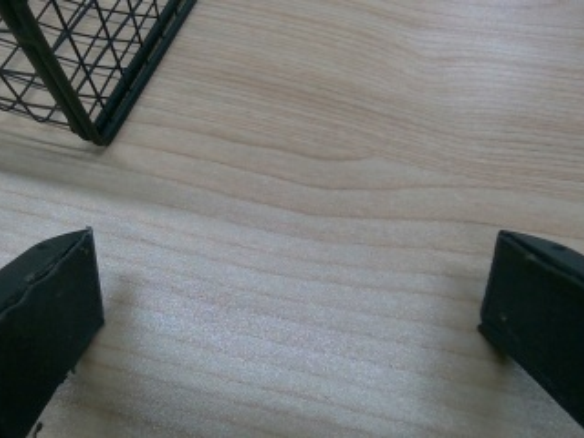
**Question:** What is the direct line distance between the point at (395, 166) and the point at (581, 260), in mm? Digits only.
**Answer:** 54

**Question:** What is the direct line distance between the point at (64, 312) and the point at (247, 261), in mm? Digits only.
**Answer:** 45

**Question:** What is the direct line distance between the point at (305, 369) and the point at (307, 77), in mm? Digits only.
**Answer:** 91

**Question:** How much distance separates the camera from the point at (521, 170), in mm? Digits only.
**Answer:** 121

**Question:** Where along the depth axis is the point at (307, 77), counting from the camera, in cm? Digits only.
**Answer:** 13.2

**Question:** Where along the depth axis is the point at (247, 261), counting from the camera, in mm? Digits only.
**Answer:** 101

